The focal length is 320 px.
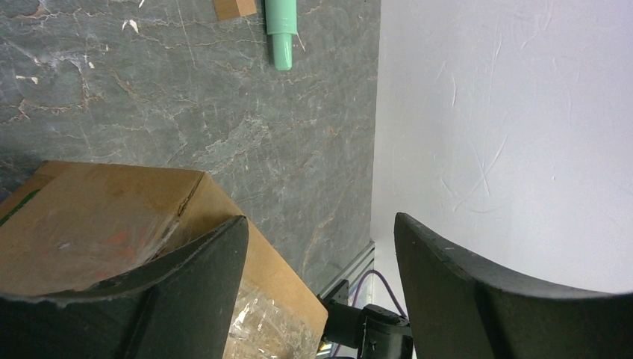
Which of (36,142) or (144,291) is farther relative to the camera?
(36,142)

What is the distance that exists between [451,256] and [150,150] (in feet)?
0.721

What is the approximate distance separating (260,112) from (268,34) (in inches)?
3.30

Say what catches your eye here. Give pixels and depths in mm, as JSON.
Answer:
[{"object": "express box", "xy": [104, 217], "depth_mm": 131}]

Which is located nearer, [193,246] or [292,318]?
[193,246]

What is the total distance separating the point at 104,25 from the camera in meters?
0.198

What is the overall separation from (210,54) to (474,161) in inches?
23.59

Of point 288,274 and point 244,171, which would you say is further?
point 244,171

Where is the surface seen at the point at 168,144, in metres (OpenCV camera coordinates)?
(-0.118, -0.028, 0.248)

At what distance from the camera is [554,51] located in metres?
0.608

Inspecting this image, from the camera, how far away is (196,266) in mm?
91

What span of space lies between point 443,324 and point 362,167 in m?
0.603

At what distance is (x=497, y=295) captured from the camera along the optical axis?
63mm

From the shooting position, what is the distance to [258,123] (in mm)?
347

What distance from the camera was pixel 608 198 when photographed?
0.605 metres

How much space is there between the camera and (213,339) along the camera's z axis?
0.105 m

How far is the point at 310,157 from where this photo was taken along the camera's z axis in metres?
0.465

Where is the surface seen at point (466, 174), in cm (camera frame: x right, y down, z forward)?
(31.8, -1.3, 70.4)
